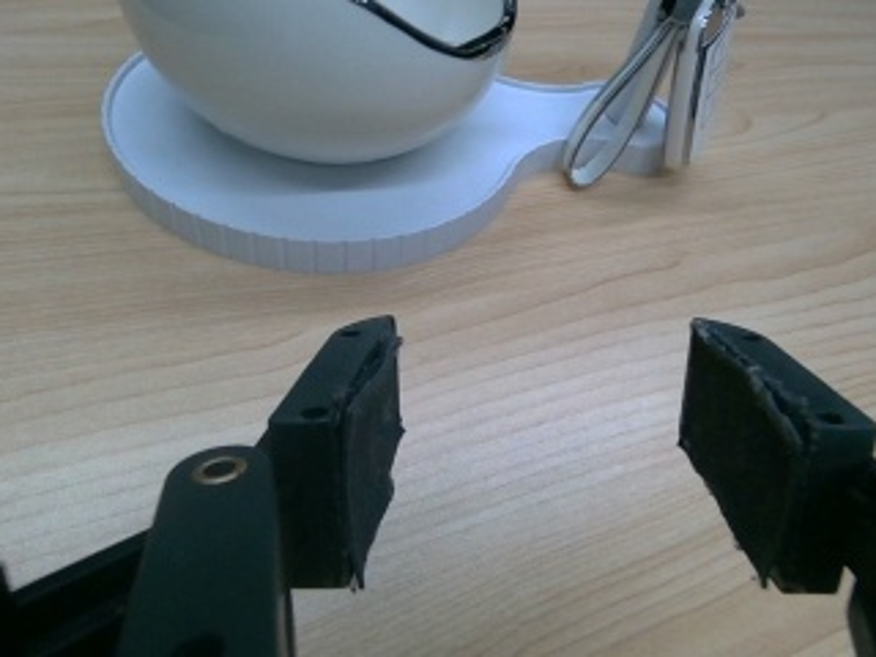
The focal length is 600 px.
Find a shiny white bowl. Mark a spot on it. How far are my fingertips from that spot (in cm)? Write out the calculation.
Where the fingertips would meet: pixel (535, 368), depth ≈ 11.4 cm
Shiny white bowl: pixel (338, 80), depth ≈ 17.6 cm
Forward = object depth - fingertip depth = 17.6 - 11.4 = 6.2 cm
Right of the fingertips ≈ -5.3 cm
Down from the fingertips ≈ -8.1 cm
Straight-line distance = √(forward² + right² + down²) = √(6.2² + (-5.3)² + (-8.1)²) = 11.5 cm
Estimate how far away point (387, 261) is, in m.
0.219
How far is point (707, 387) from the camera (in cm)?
9.4
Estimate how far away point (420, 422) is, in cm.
18.4
